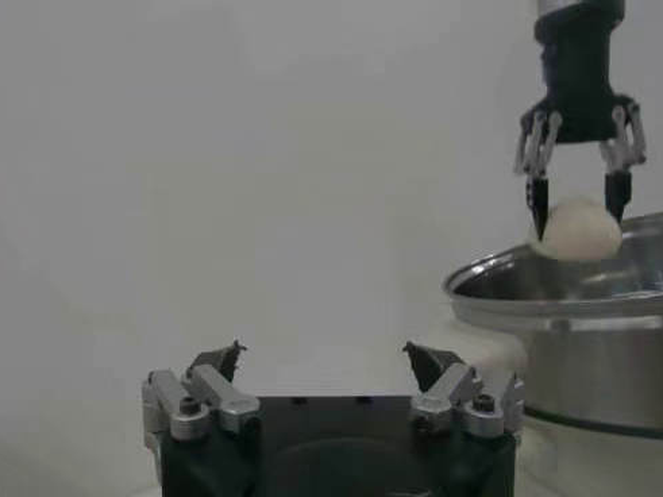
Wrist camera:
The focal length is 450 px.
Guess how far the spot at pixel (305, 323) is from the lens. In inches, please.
Roughly 26.1 in from the viewpoint.
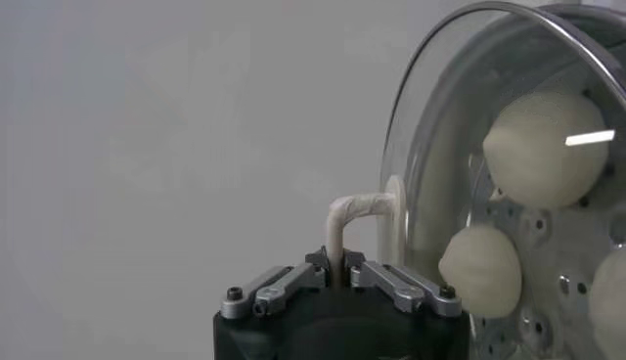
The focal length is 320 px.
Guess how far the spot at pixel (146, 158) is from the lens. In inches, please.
Roughly 20.2 in from the viewpoint.
